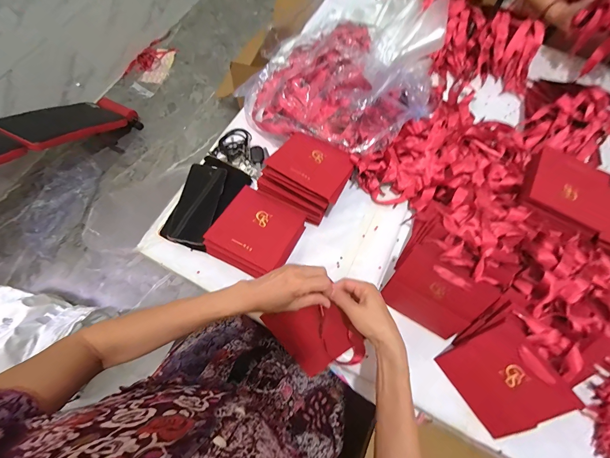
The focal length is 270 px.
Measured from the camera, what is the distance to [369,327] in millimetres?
384

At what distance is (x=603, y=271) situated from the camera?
0.454 meters

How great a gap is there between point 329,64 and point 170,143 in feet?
4.290

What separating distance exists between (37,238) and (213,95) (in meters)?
1.210

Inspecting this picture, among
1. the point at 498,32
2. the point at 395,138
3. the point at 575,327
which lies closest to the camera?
the point at 575,327

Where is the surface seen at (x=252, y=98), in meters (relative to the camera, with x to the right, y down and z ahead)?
(-0.117, -0.289, 0.607)

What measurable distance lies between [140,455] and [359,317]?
0.918 ft

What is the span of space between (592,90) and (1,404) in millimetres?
1022

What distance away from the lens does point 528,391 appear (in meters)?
0.414

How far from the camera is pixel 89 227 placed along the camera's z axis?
62.3cm

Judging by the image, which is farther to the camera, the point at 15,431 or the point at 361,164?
the point at 361,164

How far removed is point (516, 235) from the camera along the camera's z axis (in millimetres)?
451

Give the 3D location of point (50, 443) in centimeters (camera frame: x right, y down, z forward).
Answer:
(-19.1, 16.1, 20.6)

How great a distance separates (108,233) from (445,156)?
0.773 metres

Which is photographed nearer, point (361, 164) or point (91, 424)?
point (91, 424)

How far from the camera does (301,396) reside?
473mm

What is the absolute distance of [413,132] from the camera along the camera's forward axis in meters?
0.574

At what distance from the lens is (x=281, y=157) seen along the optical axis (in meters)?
0.518

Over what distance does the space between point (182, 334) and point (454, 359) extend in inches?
17.27

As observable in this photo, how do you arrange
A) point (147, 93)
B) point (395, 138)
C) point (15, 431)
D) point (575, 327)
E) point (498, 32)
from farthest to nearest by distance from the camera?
point (147, 93)
point (498, 32)
point (395, 138)
point (575, 327)
point (15, 431)

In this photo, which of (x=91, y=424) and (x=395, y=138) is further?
(x=395, y=138)

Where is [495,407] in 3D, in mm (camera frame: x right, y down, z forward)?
(301, 282, 433)

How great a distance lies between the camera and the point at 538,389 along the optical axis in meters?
0.407
